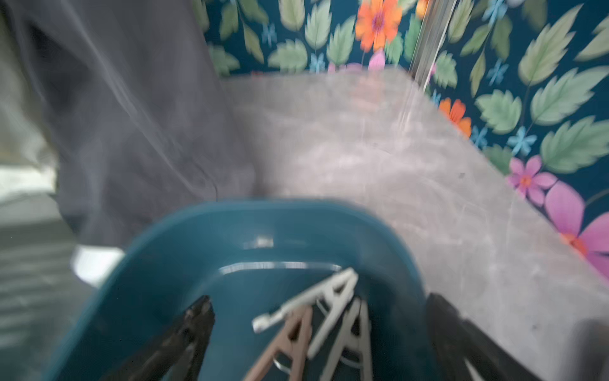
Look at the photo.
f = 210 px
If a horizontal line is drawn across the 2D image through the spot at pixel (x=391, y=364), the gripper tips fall above it.
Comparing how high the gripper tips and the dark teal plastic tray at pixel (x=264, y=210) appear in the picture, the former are lower.
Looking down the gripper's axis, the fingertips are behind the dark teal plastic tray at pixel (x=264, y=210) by 5.6 centimeters.
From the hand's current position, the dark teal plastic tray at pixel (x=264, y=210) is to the left.
